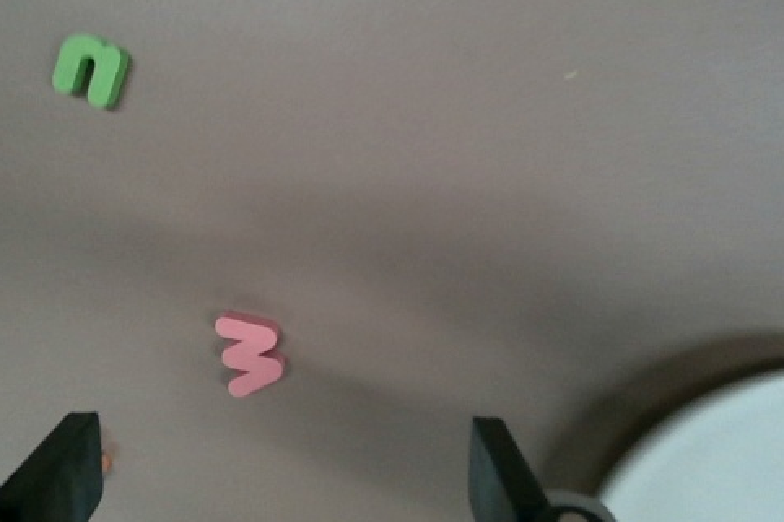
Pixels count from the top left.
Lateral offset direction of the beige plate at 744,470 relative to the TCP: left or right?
Right
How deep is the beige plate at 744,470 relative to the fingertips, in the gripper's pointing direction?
Approx. 87 millimetres
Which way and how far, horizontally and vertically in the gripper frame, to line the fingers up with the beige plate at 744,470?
Right by 183 millimetres and down by 62 millimetres
